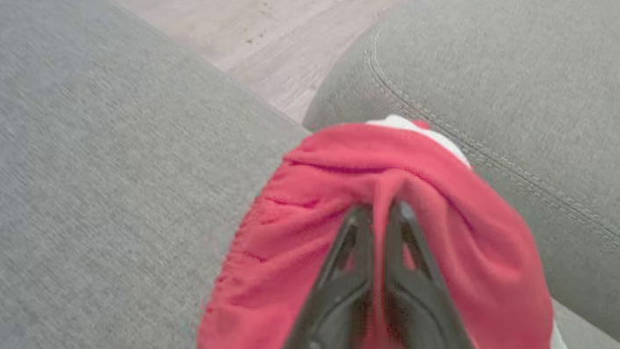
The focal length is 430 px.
Pick the nearer of the spot at pixel x=166, y=89 and the spot at pixel x=190, y=327.
=> spot at pixel x=190, y=327
depth from camera for the spot at pixel x=572, y=156
I need it in m. Just the number.
=> 0.283
Along the viewing direction, how far away is the spot at pixel x=158, y=327 in m? Just the number.
=> 0.155
0.1 meters — is the spot at pixel x=19, y=260 closer than that to the camera?
=> No.
The spot at pixel x=41, y=346 — depth in m? Just the number.
=> 0.147
